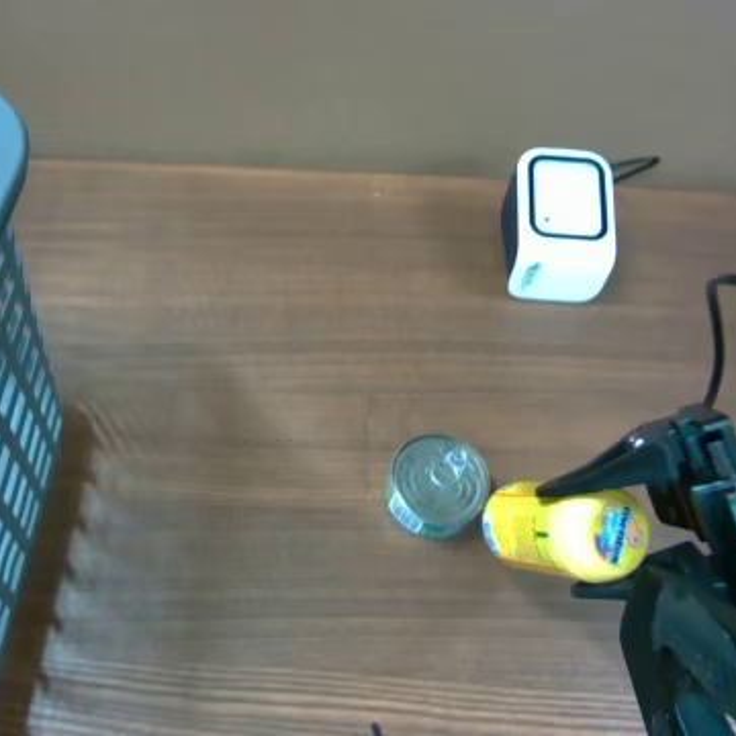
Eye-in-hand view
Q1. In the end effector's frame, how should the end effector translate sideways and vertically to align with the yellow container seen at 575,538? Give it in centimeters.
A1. right 15.9 centimeters, down 17.6 centimeters

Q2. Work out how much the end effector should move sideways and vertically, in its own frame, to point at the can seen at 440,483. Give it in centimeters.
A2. right 11.1 centimeters, down 22.5 centimeters

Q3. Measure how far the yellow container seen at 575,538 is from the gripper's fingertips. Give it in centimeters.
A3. 32.4 centimeters

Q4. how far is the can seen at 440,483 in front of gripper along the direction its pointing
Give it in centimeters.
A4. 34.1 centimeters

